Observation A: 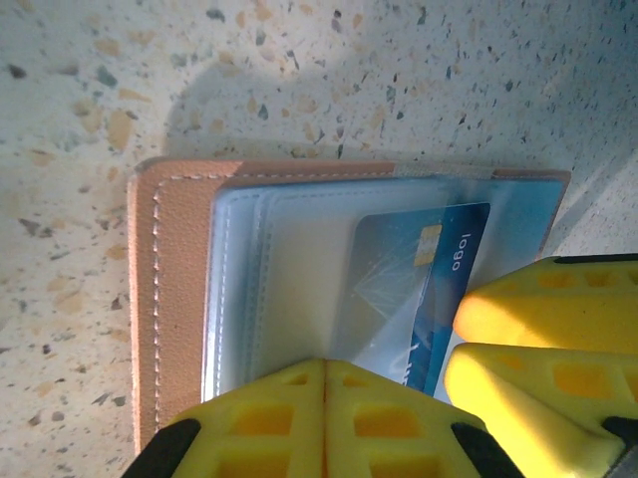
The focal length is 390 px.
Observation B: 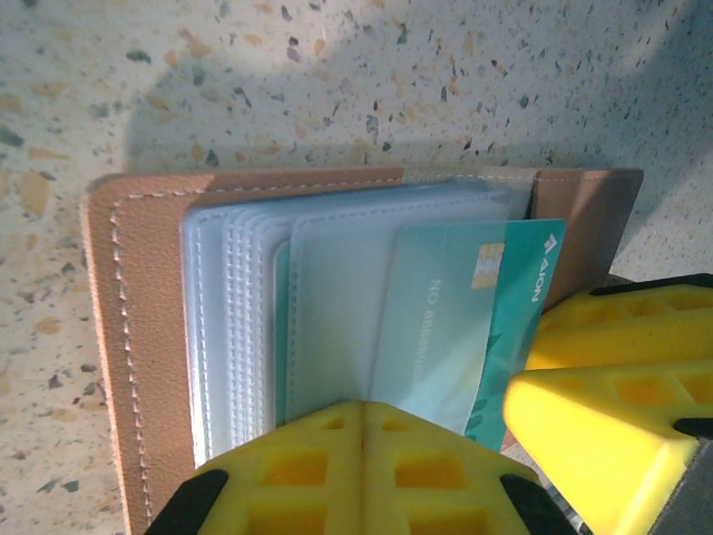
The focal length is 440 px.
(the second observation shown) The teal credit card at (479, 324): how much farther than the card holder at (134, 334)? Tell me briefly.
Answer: Approximately 39 millimetres.
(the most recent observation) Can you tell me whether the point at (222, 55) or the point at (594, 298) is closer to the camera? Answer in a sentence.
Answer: The point at (222, 55) is closer.
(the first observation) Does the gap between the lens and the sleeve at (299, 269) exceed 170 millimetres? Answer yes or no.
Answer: no
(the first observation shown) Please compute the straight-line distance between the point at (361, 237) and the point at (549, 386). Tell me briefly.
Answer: Roughly 51 millimetres.
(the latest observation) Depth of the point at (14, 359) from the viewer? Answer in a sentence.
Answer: The depth is 63 millimetres.
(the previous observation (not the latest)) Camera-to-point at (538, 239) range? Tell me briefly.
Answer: Approximately 150 millimetres.
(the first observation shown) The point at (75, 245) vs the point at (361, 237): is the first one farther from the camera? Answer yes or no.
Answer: no
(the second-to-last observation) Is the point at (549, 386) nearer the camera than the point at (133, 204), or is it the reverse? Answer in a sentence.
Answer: The point at (133, 204) is in front.
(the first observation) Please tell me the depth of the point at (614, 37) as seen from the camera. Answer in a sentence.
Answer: The depth is 147 millimetres.
